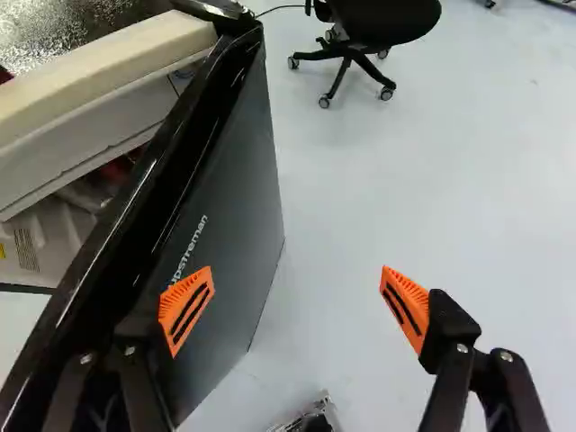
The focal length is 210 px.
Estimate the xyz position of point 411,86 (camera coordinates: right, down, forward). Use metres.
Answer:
(0.718, -0.868, 1.325)

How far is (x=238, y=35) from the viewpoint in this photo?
21.4 centimetres

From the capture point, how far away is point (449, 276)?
92.0 cm

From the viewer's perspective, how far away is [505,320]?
0.861 m

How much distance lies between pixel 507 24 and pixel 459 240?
203.9 cm

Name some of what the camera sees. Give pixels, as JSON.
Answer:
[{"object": "fridge door", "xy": [240, 180]}]

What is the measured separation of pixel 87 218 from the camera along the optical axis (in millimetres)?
519

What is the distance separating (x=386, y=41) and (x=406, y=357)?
1.280m

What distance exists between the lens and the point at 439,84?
133.7cm

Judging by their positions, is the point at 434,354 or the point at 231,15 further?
the point at 231,15

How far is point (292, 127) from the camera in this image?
1193 millimetres

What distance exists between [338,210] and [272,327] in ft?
1.924

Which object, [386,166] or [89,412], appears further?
[386,166]

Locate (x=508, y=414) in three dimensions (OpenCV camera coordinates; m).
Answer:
(0.083, 0.074, 0.079)

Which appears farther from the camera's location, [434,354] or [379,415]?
[379,415]

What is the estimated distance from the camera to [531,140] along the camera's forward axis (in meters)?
1.196

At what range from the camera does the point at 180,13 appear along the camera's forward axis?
0.716 ft

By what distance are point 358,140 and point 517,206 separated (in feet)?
2.814
